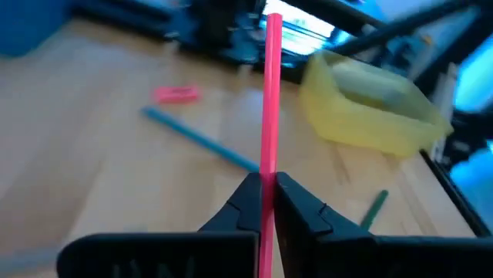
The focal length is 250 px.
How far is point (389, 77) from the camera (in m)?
0.405
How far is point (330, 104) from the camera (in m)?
0.296
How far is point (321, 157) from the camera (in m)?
0.300
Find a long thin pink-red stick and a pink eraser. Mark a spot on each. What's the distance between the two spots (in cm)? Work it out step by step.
Long thin pink-red stick: at (269, 116), depth ≈ 11.3 cm
Pink eraser: at (176, 94), depth ≈ 28.1 cm
Offset across the image ≈ 9.9 cm
Depth offset = 28.1 − 11.3 = 16.8 cm
Distance = √(offset across the image² + depth offset²) = √(9.9² + 16.8²) = 19.5 cm
